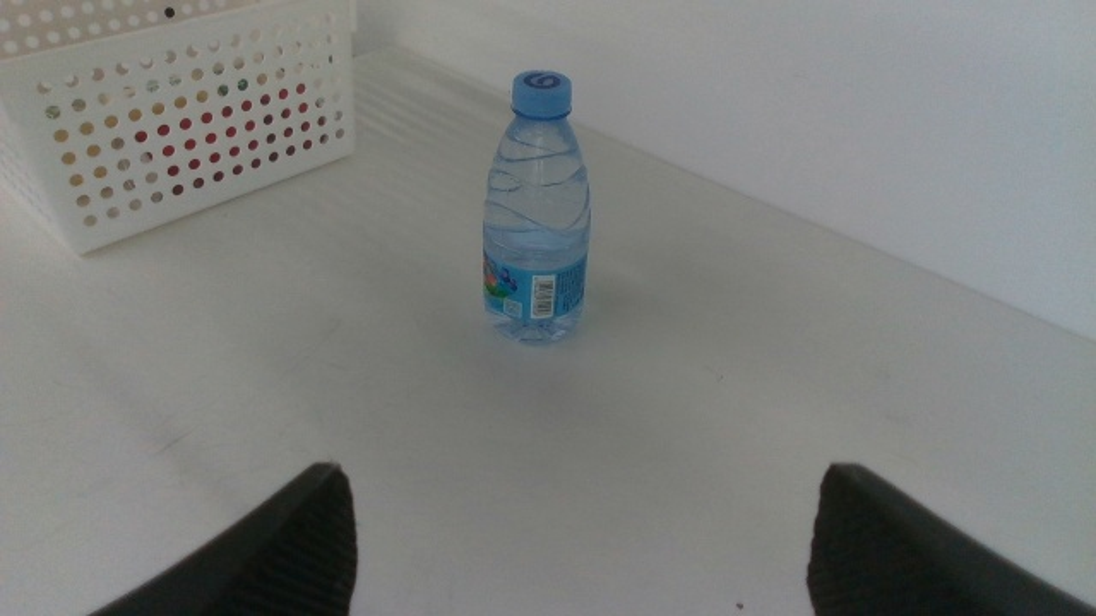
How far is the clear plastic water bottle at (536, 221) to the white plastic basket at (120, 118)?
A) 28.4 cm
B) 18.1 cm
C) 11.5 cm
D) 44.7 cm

A

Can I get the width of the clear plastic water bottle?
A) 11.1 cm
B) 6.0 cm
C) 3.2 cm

B

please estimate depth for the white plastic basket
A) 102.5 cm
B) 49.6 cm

B

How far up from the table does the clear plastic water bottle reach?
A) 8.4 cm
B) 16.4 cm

B

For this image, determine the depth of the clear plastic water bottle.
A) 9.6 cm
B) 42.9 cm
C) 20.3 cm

B

